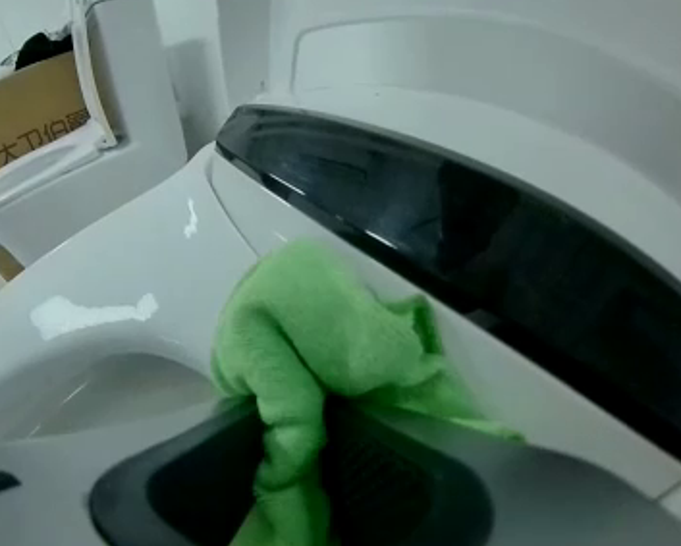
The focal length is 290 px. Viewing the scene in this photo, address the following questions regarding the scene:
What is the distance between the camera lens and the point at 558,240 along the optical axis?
0.275 feet

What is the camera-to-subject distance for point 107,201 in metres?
0.514

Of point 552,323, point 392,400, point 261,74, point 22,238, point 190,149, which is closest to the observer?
point 552,323

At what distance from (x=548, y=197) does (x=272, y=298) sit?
10.2 centimetres

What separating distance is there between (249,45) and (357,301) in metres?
0.237

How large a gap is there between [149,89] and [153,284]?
1.854 feet

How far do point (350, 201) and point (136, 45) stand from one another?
2.077 feet

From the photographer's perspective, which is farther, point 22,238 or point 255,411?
point 22,238

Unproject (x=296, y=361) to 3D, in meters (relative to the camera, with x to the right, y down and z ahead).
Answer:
(-0.015, 0.031, 0.097)

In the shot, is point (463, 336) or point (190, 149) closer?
point (463, 336)

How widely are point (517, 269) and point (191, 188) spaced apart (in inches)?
8.18

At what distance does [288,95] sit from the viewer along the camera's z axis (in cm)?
19.7

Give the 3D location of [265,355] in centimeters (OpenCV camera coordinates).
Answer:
(-2.5, 2.9, 9.5)

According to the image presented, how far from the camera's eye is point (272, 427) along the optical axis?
91mm

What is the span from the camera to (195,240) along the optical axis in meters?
0.169

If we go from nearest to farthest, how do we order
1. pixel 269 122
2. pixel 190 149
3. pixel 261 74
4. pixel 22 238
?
pixel 269 122 → pixel 261 74 → pixel 22 238 → pixel 190 149

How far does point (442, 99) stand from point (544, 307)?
138 mm

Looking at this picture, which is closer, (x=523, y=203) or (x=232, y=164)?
(x=523, y=203)

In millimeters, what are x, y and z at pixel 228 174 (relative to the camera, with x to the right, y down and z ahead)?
(-71, -64, 173)

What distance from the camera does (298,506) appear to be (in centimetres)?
9.1

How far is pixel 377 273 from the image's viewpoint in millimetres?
111

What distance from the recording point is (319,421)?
95 mm

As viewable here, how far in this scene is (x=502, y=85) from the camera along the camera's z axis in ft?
0.435
